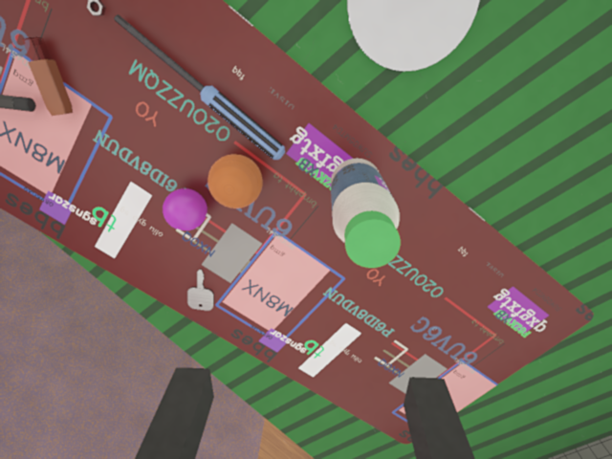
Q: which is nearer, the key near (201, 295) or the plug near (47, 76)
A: the plug
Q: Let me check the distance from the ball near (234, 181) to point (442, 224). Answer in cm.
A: 18 centimetres
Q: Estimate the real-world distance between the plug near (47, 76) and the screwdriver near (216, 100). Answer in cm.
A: 13 centimetres
